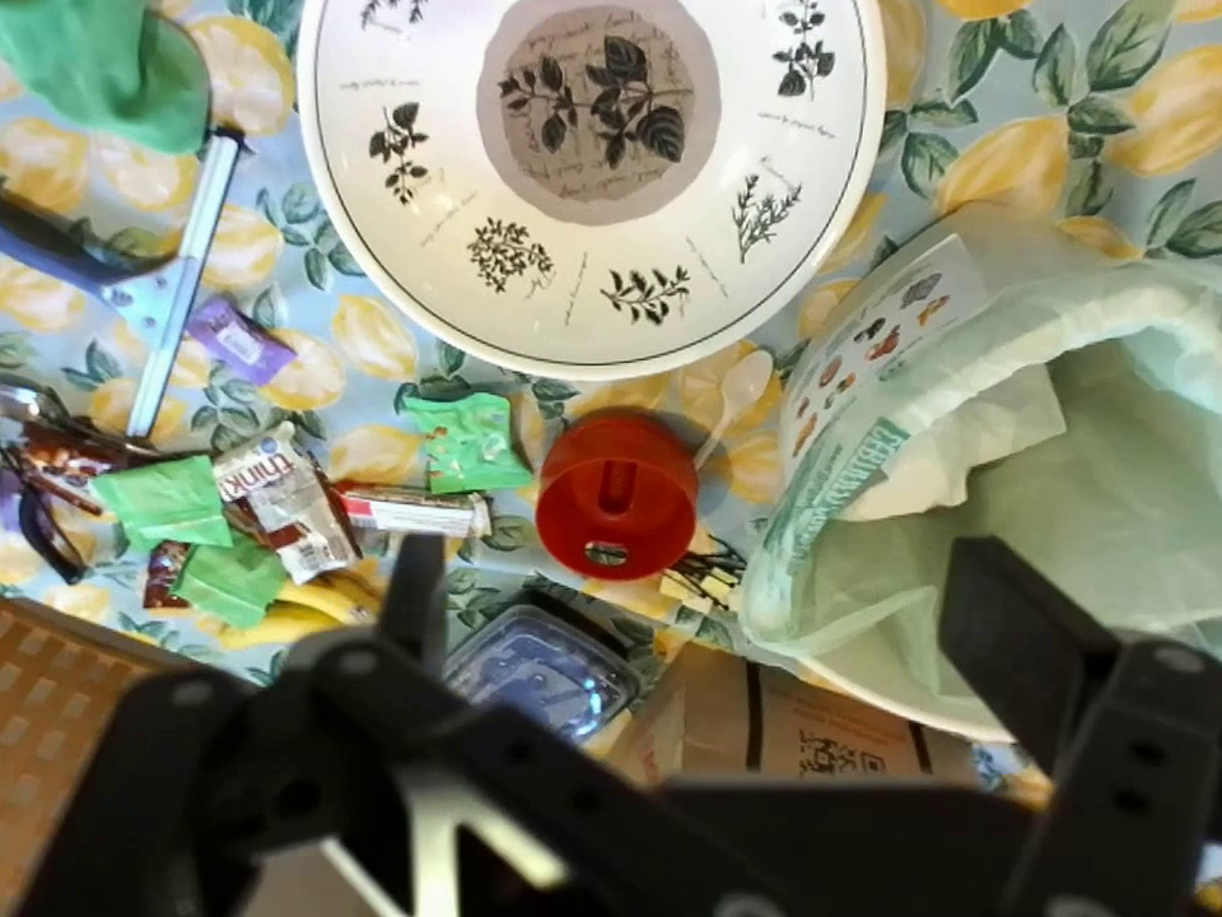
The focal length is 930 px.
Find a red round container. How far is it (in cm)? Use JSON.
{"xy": [618, 496], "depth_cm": 76.2}
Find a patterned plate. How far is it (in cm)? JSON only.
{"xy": [587, 274], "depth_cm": 64.3}
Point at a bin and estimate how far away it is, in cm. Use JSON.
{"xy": [905, 699], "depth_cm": 54.3}
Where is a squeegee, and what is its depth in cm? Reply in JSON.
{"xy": [186, 279], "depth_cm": 71.2}
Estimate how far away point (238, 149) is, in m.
0.649
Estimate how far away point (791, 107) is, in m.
0.554
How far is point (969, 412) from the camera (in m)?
0.585
